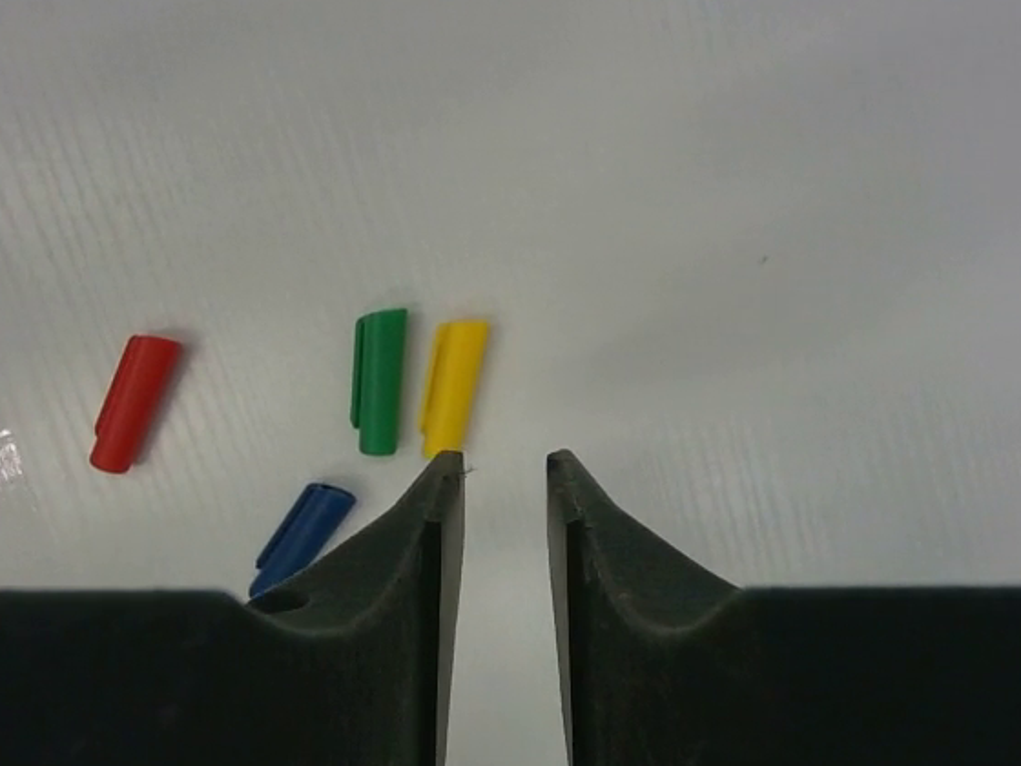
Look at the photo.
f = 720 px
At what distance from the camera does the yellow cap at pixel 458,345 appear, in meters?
It's 0.199 meters away.
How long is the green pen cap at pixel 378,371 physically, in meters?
I make the green pen cap at pixel 378,371 about 0.041 meters.
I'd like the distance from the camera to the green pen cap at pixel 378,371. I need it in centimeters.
Close to 19.9 centimeters.
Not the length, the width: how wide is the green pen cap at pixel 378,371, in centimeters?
roughly 1.3 centimeters
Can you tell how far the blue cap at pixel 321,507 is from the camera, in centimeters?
20.3 centimeters from the camera.
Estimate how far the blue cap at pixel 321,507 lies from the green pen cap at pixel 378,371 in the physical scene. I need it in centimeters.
My estimate is 4.2 centimeters.
